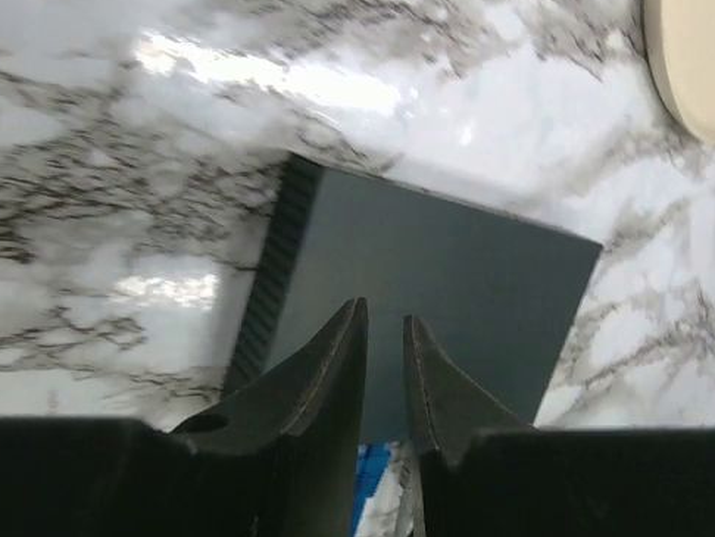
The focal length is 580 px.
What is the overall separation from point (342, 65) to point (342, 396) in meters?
0.126

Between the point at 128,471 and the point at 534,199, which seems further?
the point at 534,199

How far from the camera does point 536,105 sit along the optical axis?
0.245 meters

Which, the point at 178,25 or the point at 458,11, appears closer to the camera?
the point at 178,25

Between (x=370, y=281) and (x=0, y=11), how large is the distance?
0.124 m

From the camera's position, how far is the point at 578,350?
0.332 meters

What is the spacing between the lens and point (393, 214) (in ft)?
0.632

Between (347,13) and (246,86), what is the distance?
0.042 meters

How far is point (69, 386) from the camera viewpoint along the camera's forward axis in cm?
18.2

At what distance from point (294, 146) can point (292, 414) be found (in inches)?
4.98

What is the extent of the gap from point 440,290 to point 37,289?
0.428 ft

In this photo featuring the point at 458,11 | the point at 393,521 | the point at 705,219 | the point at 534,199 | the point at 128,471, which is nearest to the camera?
the point at 128,471

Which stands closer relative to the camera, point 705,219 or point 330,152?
point 330,152

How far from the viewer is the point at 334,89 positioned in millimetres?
193

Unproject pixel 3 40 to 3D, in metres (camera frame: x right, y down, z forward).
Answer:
(-0.085, -0.055, 0.144)

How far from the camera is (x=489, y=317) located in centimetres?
23.7

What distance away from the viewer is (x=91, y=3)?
150mm

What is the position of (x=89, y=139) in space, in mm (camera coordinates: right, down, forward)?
(-73, -35, 161)

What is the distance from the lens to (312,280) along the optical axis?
18.4cm

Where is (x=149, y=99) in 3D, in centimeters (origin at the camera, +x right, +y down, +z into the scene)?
(-5.8, -4.8, 16.5)

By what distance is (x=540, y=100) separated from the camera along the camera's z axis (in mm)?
245

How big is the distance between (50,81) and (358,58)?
0.092m

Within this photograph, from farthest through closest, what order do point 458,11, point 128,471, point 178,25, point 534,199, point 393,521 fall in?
point 393,521, point 534,199, point 458,11, point 178,25, point 128,471
